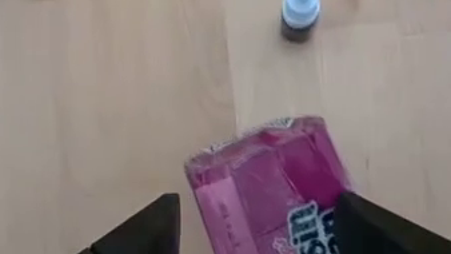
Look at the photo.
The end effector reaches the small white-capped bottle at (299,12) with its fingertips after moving 1 inch to the right, 2 inches up and 4 inches forward.
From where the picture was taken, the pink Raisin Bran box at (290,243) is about 4 inches away.
